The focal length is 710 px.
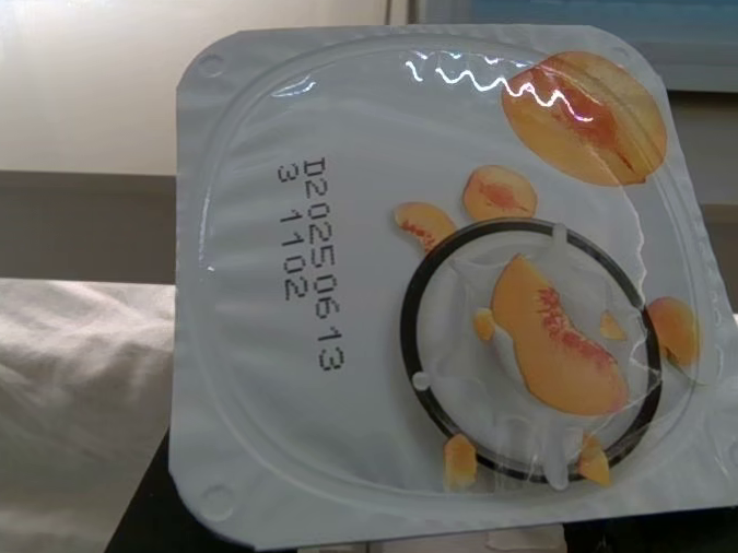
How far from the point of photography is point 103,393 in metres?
0.778

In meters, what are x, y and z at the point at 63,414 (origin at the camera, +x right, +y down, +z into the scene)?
(-0.344, 0.156, 0.790)

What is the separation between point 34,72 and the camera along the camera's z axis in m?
0.596

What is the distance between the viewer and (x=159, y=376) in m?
0.765

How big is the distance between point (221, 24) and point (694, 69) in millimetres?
417

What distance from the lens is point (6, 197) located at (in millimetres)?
489

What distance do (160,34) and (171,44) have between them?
29mm

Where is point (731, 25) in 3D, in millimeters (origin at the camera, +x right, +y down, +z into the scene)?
(277, -192, 551)

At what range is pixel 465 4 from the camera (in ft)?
1.704

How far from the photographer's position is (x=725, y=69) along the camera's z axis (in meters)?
0.543

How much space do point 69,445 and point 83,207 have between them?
16.49 inches

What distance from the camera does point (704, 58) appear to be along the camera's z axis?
53.9cm

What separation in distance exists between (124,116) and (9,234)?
0.394 feet

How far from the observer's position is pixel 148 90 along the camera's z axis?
1.872ft

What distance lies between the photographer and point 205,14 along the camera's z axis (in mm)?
701

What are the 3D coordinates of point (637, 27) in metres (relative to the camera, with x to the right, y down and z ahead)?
(0.202, -0.187, 0.543)
